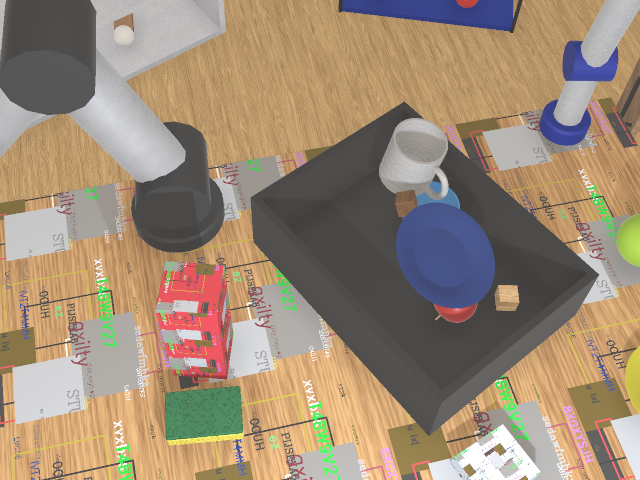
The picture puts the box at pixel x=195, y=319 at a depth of 106 cm.
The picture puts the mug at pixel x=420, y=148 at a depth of 130 cm.
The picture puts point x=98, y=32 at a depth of 246 cm.
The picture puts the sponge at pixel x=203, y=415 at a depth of 115 cm.
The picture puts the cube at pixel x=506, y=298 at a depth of 126 cm.
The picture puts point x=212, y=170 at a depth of 141 cm.
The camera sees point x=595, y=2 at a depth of 261 cm.
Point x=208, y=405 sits 116 cm from the camera.
